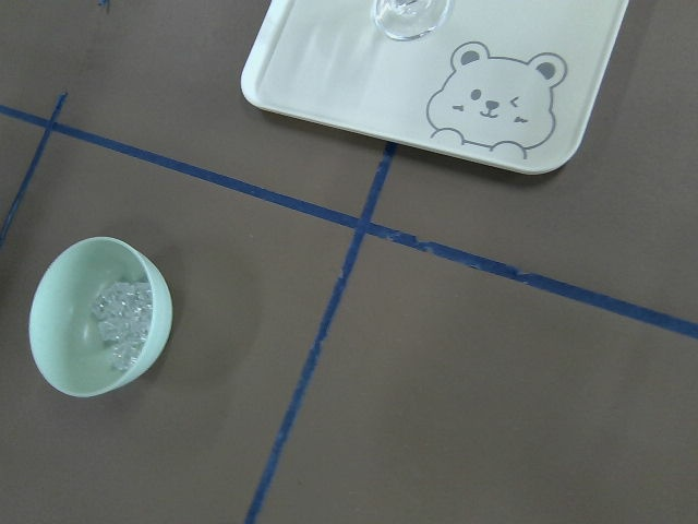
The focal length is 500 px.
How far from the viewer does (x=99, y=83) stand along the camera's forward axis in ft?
1.85

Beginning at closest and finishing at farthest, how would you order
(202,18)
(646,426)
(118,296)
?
(646,426), (118,296), (202,18)

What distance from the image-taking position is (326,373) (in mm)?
410

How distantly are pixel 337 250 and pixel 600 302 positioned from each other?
0.20 meters

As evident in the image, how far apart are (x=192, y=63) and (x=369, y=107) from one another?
209 millimetres

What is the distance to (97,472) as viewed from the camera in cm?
46.2

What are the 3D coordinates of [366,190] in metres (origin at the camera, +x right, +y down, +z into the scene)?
(0.014, -0.060, 0.431)

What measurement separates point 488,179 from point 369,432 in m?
0.22

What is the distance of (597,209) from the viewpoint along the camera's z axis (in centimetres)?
36.9

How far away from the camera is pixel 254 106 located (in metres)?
0.49

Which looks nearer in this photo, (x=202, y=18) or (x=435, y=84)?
(x=435, y=84)

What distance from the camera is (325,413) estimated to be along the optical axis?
40.4cm

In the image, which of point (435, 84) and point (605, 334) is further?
point (435, 84)

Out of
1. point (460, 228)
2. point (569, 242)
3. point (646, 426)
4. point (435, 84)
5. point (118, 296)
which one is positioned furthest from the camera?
point (118, 296)

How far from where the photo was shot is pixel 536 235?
0.38 m

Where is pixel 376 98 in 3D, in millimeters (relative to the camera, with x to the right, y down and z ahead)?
(23, -142, 444)

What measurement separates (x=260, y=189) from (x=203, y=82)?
0.14m

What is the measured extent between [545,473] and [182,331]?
0.32m

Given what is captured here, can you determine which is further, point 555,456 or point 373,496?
point 373,496

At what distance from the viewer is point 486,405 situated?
0.37 metres

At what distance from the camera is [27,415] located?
1.645ft

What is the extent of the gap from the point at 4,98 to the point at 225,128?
327 millimetres

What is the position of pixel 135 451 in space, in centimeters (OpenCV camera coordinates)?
(-19.3, 17.2, 45.3)
